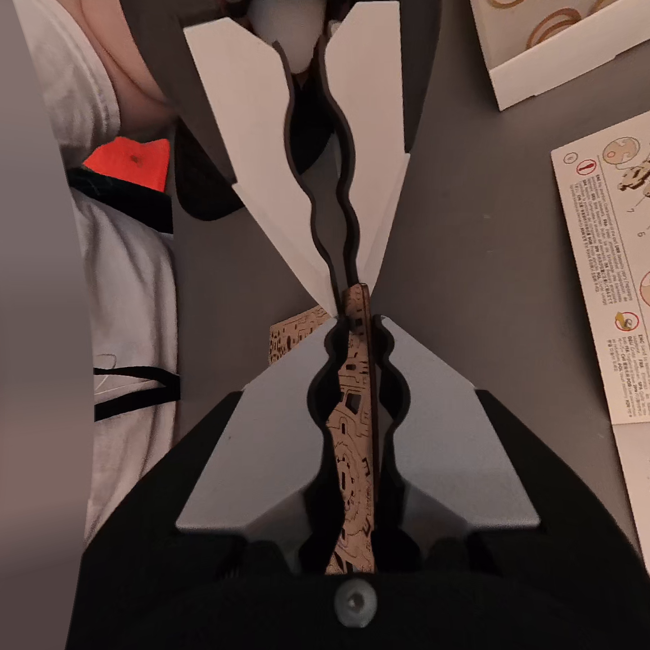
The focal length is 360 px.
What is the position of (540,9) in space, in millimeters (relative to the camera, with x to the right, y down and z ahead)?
(125, -179, 210)

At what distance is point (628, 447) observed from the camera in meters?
0.155

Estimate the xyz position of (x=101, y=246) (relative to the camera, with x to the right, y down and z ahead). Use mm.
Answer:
(-190, -65, 341)

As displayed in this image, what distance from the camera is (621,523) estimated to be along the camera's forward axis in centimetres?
15.4

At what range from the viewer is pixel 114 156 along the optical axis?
1710 millimetres

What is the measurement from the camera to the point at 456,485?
0.067 metres

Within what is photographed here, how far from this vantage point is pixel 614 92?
18.2cm

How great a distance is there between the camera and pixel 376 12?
116mm

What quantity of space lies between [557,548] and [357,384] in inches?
3.46

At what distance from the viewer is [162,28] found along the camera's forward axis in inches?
4.44

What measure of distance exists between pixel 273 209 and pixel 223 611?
116 mm

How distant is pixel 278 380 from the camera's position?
10.0 centimetres

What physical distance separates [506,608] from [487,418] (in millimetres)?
43

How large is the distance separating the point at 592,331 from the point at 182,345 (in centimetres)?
34.3

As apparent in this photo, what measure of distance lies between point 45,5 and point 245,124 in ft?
1.033

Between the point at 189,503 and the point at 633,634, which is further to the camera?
the point at 189,503

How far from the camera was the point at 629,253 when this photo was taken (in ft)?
0.520

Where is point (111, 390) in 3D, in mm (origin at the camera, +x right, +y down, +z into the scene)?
(-172, 55, 313)

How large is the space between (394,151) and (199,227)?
11.58 inches
